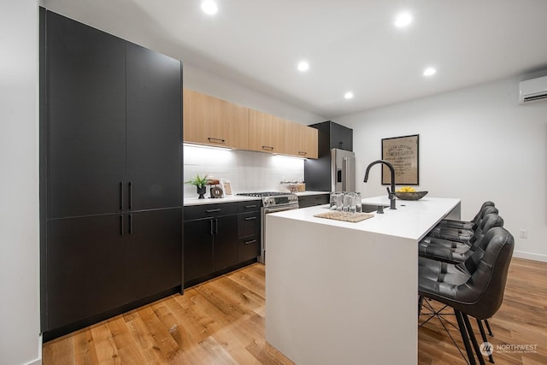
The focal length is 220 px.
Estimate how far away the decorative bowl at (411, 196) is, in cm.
252.9
